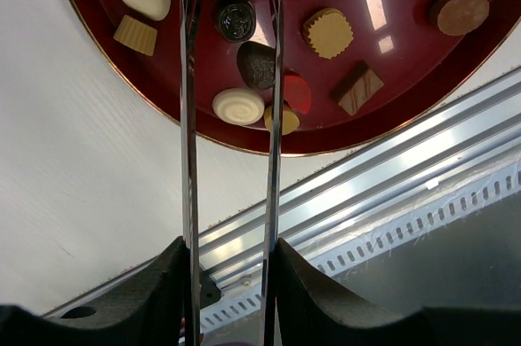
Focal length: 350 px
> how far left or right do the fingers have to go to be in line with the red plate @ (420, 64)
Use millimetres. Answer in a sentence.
The side offset from the fingertips to the red plate @ (420, 64) works out to 142 mm to the right.
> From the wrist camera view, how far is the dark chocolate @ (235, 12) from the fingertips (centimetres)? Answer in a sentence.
The gap between the jaw tips and the dark chocolate @ (235, 12) is about 15.1 cm.
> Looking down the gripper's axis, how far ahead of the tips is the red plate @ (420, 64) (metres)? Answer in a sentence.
Looking down the gripper's axis, the fingertips are behind the red plate @ (420, 64) by 0.162 m.
